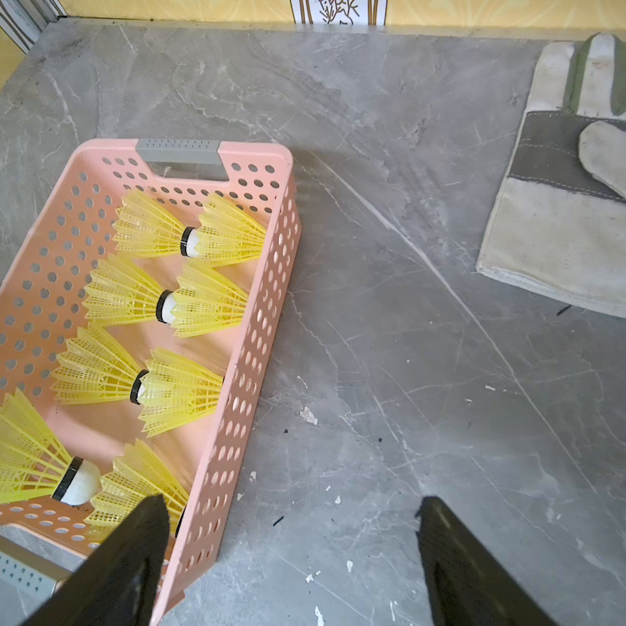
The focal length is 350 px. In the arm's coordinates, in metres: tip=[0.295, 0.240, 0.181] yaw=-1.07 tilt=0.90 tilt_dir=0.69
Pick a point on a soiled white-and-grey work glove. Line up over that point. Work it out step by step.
Soiled white-and-grey work glove: at (601, 201)
Where the gripper would land: (341, 497)
Offset right in the image ≈ 0.217 m
Offset up in the image ≈ 0.201 m
Image right, in the arm's axes = (cos(yaw), sin(yaw)) = (cos(-1.07), sin(-1.07)) = (0.480, -0.877)
Image up, in the arm's axes = (-sin(yaw), cos(yaw)) = (0.877, 0.480)
Move = offset right · image right + offset up · image up = 0.217 · (0.480, -0.877) + 0.201 · (0.877, 0.480) = (0.280, -0.094) m
Goal = tip + move = (0.295, 0.240) + (0.280, -0.094) = (0.575, 0.146) m
Length of the move = √(0.280² + (-0.094)²) = 0.295 m
Lined up before moving (within 0.02 m)? 0.295 ≥ 0.02, so no
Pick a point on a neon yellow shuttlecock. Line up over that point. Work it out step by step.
Neon yellow shuttlecock: at (212, 301)
Where the gripper would land: (341, 497)
Offset right in the image ≈ -0.093 m
Offset up in the image ≈ 0.133 m
Image right, in the arm's axes = (cos(yaw), sin(yaw)) = (cos(-1.07), sin(-1.07)) = (0.480, -0.877)
Image up, in the arm's axes = (-sin(yaw), cos(yaw)) = (0.877, 0.480)
Move = offset right · image right + offset up · image up = -0.093 · (0.480, -0.877) + 0.133 · (0.877, 0.480) = (0.072, 0.145) m
Goal = tip + move = (0.295, 0.240) + (0.072, 0.145) = (0.367, 0.385) m
Length of the move = √(0.072² + 0.145²) = 0.162 m
Lined up before moving (within 0.02 m)? 0.162 ≥ 0.02, so no
